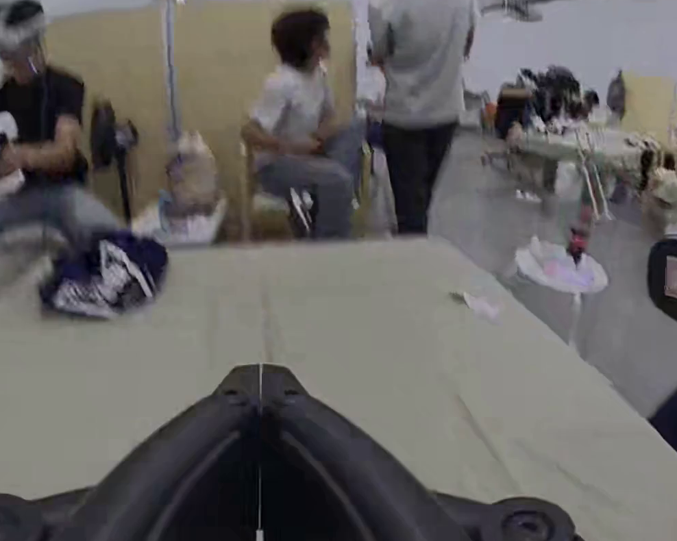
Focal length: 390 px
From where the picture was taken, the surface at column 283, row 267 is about 104.4 cm away.
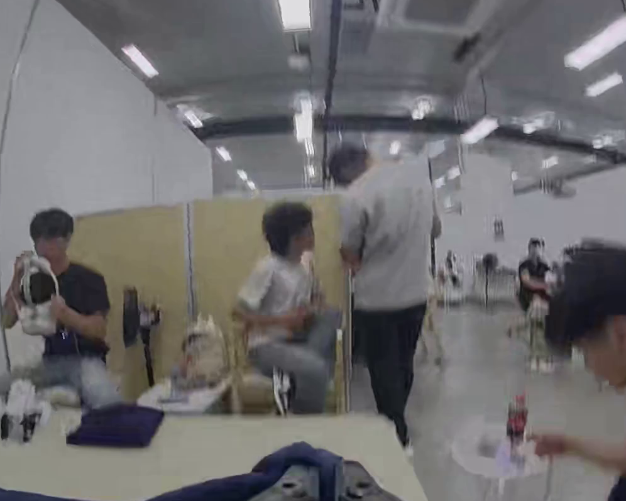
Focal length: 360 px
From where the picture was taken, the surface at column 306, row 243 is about 180.2 cm away.
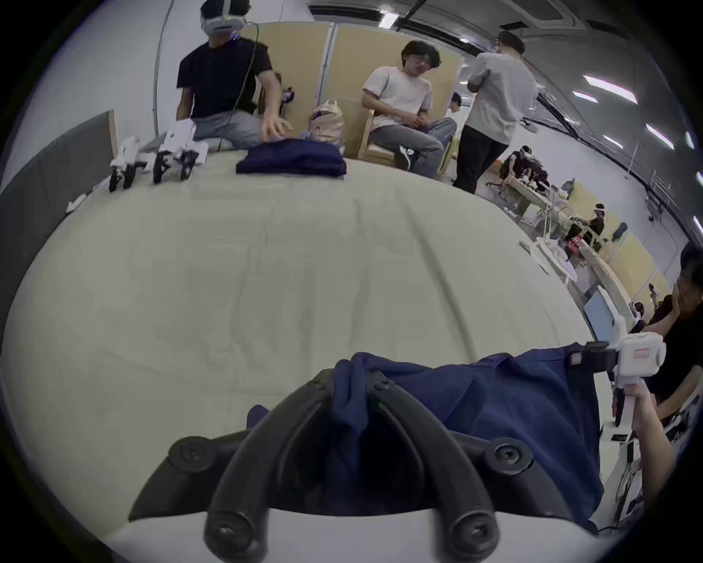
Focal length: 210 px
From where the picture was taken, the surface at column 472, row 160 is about 104.2 cm away.
